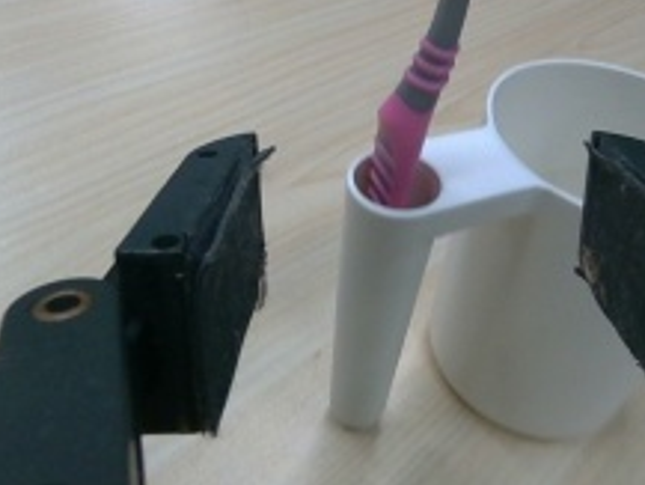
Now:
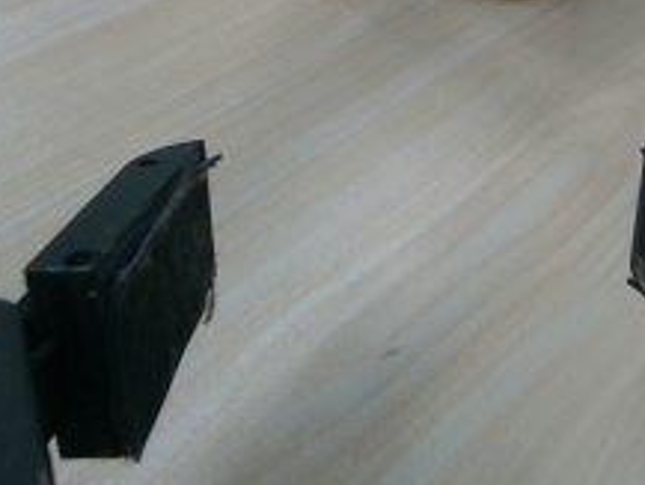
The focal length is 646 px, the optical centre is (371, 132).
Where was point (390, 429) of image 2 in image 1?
out of view
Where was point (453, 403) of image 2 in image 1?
out of view
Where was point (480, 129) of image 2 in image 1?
out of view
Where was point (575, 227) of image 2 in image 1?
out of view
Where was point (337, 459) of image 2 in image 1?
out of view
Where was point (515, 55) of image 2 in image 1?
out of view
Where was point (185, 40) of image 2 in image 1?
out of view
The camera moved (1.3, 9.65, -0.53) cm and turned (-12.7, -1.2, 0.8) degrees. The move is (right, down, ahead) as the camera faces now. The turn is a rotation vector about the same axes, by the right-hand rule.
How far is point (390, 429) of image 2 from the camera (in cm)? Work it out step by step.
Match in image 1: out of view, so can't triangulate
Depth ≈ 12.9 cm
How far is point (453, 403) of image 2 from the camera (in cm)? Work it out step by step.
Match in image 1: out of view, so can't triangulate
Depth ≈ 13.3 cm
